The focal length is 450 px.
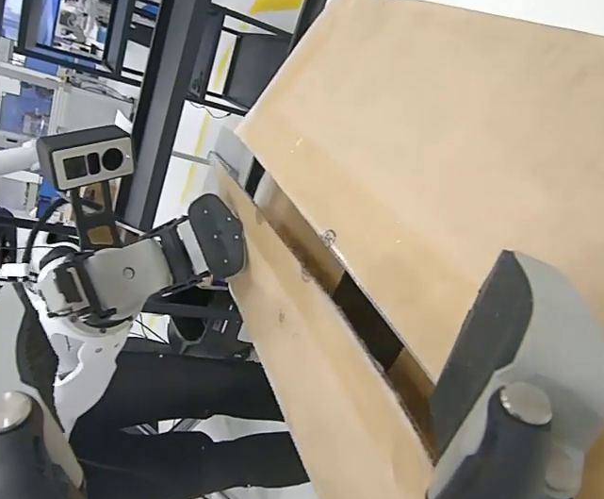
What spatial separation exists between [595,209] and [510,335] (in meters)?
0.084

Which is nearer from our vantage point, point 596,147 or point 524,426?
point 524,426

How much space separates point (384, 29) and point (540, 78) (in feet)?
0.334

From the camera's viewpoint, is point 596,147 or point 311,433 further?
point 311,433

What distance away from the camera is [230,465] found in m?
1.009

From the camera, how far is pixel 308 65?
290 mm

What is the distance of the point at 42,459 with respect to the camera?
0.230ft

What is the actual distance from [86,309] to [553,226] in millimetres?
283

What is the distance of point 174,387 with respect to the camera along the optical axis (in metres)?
1.004

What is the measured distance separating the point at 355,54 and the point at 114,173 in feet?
0.677

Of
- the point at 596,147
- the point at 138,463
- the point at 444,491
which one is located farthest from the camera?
the point at 138,463

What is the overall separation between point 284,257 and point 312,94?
101mm

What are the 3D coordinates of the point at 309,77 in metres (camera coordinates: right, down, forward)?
(0.003, -0.105, 0.285)

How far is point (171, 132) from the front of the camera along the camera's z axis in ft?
2.472

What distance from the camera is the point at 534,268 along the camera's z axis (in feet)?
0.300

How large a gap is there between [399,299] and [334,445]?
0.068 m

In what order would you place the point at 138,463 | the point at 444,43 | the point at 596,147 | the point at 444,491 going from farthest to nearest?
the point at 138,463 > the point at 444,43 > the point at 596,147 > the point at 444,491

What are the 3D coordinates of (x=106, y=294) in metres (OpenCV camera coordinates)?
(-0.139, 0.036, 0.314)

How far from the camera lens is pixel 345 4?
0.912 ft

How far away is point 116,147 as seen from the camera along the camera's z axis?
341 mm

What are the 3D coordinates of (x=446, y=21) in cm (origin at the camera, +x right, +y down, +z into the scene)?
(6.4, -10.1, 20.4)

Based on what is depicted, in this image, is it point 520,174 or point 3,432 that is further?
point 520,174

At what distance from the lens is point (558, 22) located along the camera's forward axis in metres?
0.333
